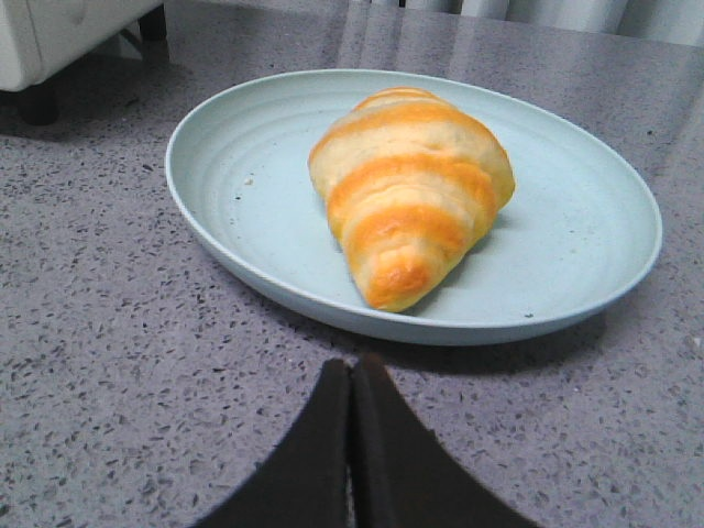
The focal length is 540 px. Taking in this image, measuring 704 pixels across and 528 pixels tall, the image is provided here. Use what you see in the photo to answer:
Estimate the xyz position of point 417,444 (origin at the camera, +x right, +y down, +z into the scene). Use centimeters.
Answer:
(0.9, 2.8, 7.9)

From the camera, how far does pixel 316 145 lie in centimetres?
22.2

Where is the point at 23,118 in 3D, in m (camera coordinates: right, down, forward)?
(-0.166, -0.067, 0.271)

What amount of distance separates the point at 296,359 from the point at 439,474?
107mm

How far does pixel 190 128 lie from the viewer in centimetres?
23.6

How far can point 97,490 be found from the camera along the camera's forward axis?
13.5 cm

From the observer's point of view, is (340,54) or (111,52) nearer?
(111,52)

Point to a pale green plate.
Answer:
(254, 210)

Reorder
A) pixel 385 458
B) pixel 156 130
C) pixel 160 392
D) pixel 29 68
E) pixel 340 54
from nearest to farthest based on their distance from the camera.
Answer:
pixel 385 458, pixel 160 392, pixel 29 68, pixel 156 130, pixel 340 54

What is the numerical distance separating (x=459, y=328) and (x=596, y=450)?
53mm

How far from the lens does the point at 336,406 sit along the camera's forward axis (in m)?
0.09

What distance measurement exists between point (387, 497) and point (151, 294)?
0.476 ft

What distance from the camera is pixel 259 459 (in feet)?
0.48

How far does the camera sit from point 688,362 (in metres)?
0.19

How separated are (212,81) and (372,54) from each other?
13.7 centimetres

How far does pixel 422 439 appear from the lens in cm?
8.1

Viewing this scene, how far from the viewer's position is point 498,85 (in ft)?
1.30

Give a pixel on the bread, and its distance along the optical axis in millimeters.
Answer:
(413, 187), 190 millimeters

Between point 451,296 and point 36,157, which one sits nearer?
point 451,296
